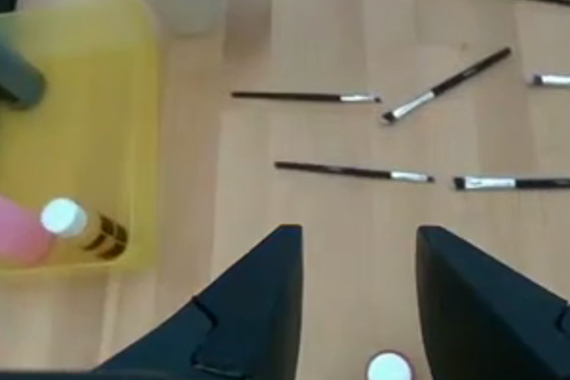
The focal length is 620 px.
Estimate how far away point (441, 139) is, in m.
0.54
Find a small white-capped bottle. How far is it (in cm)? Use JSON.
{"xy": [390, 375], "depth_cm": 38.6}
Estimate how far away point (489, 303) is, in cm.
7.5
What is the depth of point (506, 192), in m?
0.52
